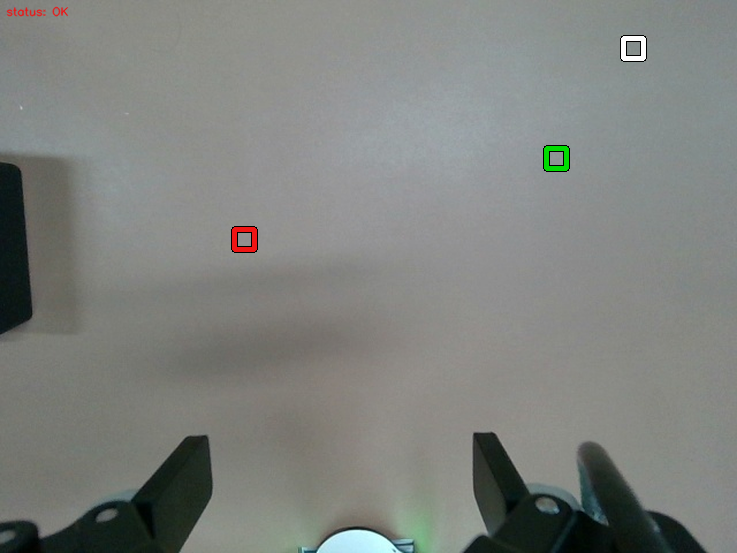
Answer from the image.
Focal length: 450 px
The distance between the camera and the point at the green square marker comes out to 607 mm.
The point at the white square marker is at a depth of 578 mm.
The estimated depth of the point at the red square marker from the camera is 633 mm.
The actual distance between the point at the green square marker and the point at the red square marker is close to 448 mm.
